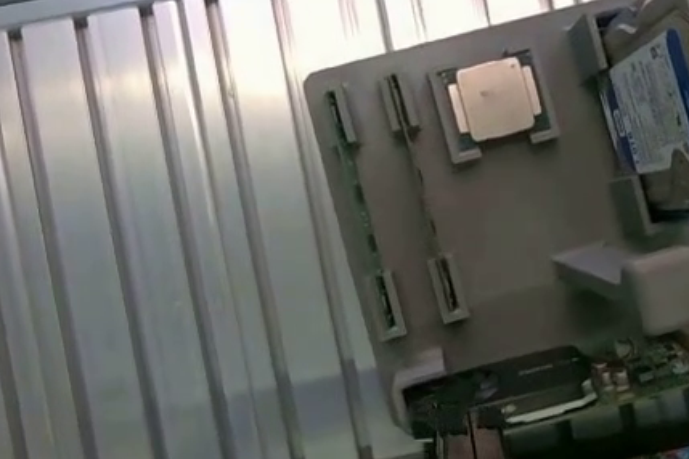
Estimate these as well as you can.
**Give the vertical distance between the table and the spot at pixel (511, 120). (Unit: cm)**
roughly 2.1 cm

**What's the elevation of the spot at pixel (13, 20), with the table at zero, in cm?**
roughly 0.0 cm

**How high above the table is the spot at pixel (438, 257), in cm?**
roughly 1.9 cm

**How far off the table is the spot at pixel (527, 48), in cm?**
roughly 1.8 cm

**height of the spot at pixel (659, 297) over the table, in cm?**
roughly 14.4 cm

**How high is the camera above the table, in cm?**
roughly 38.0 cm

